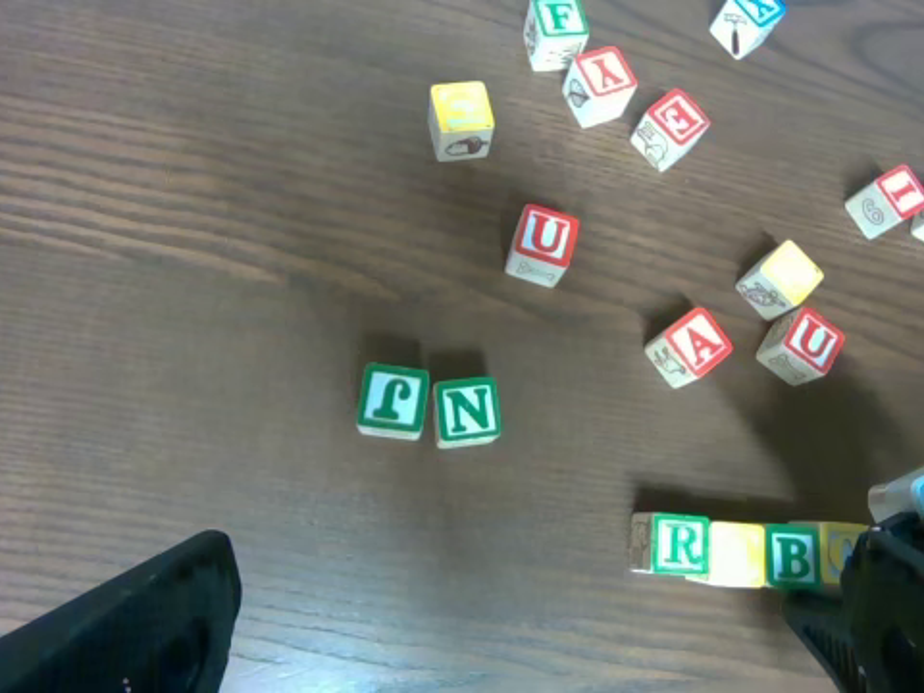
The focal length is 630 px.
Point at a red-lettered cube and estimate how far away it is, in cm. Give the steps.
Location: (692, 345)
Endpoints: (660, 371), (719, 327)
Size in the image = sqrt((719 - 660)^2 + (371 - 327)^2) = 74 px
Physical size ≈ 3.9 cm
Depth = focal length * physical size / size in the image = 630 * 3.9 / 74 = 33.2 cm
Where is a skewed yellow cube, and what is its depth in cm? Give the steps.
Location: (461, 112)
Endpoints: (458, 82), (464, 159)
Size in the image = sqrt((464 - 458)^2 + (159 - 82)^2) = 77 px
Physical size ≈ 4.1 cm
Depth = focal length * physical size / size in the image = 630 * 4.1 / 77 = 33.5 cm
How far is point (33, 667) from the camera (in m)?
0.062
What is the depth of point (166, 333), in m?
0.308
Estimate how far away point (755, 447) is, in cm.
35.6
